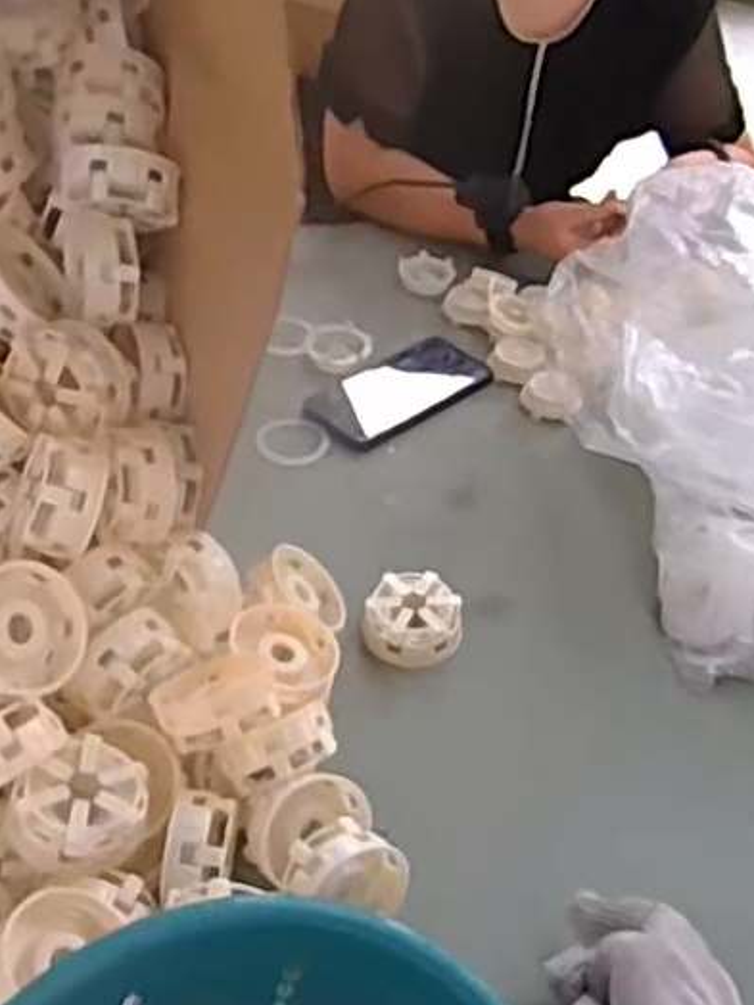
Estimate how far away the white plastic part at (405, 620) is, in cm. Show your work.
Edge pixels: (359, 625), (464, 625)
True size parallel to the image plane ≈ 7.0 cm
Apparent size = 464 - 359 = 105 px
Focal length ≈ 1150 px
Distance from the camera = focal length × true size / apparent size = 1150 × 7.0 / 105 = 76.7 cm
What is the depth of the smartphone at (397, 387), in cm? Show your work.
Edge pixels: (324, 430), (468, 352)
True size parallel to the image plane ≈ 13.9 cm
Apparent size = √((468 - 324)² + (430 - 352)²) = 164 px
Distance from the camera = focal length × true size / apparent size = 1150 × 13.9 / 164 = 97.5 cm
